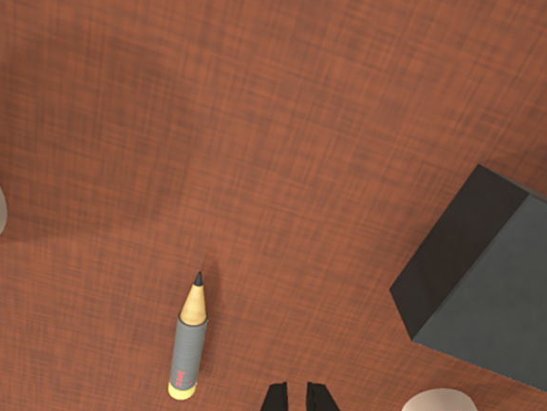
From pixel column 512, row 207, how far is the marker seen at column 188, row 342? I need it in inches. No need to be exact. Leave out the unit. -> 6
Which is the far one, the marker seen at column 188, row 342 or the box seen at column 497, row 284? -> marker
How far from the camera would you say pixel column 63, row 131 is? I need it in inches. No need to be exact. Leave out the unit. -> 6
